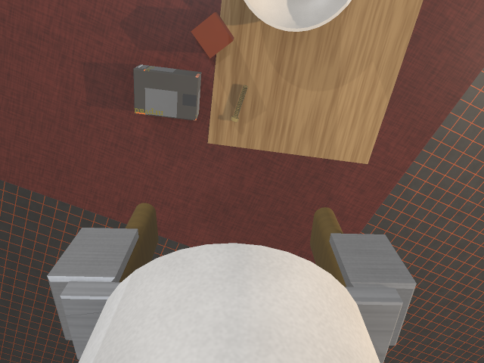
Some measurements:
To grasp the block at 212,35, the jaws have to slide left.
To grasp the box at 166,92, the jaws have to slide left.
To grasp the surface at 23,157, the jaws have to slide left.
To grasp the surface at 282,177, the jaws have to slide right.
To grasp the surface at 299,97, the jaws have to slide right.
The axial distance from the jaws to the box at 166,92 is 27.5 centimeters.
